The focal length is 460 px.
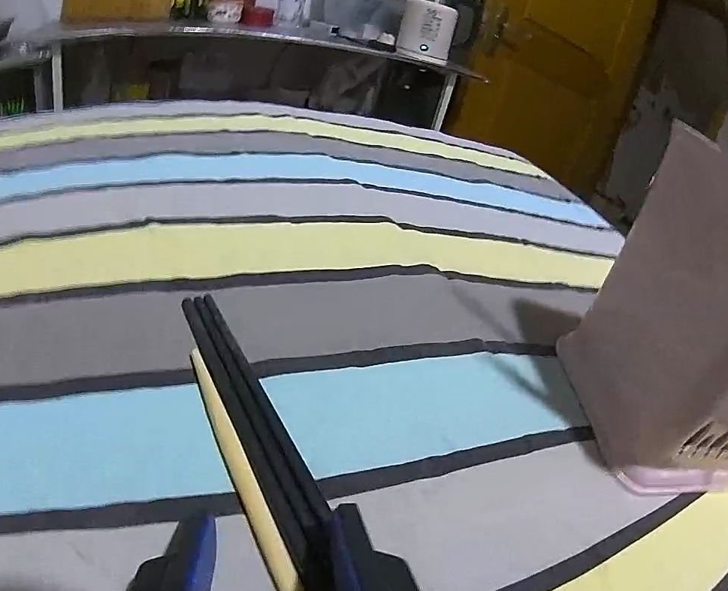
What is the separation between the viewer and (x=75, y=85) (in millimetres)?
996

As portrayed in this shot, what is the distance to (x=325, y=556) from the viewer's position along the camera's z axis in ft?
0.36

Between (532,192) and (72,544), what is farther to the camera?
(532,192)

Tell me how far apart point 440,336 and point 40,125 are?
36.8 centimetres

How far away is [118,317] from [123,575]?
102 mm

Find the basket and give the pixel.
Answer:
(692, 326)

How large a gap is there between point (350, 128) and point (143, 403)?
36.9 centimetres

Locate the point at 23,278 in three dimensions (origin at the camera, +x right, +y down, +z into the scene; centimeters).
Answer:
(-14.6, -1.5, 16.3)

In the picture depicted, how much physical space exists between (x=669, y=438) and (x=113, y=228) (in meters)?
0.27

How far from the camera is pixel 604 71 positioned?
57.94 inches

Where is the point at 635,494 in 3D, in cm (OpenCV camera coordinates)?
(12.7, 7.8, 16.7)

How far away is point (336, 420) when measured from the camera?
5.94 inches

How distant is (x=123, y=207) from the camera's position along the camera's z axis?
8.82 inches

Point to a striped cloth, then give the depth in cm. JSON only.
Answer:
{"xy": [53, 432], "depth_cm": 11.5}

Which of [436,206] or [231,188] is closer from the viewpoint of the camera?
[231,188]

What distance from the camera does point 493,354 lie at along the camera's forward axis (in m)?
0.20

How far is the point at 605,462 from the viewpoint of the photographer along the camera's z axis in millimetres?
176

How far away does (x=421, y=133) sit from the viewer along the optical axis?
0.50 meters

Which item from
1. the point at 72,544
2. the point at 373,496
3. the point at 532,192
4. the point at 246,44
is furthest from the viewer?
the point at 246,44
